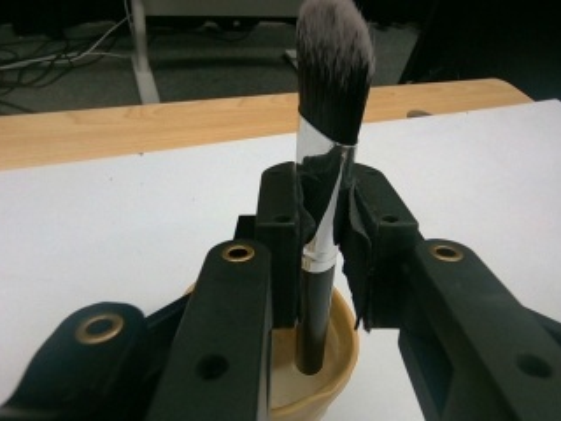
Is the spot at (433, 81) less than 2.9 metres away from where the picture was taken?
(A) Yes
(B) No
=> (A) Yes
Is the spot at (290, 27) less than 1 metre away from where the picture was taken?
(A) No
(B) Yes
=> (A) No
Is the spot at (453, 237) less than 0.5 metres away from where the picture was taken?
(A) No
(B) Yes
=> (B) Yes
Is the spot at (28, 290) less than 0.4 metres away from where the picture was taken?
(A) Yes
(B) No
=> (A) Yes
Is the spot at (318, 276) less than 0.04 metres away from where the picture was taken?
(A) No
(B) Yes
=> (A) No
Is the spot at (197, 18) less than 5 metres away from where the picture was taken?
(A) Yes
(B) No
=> (A) Yes
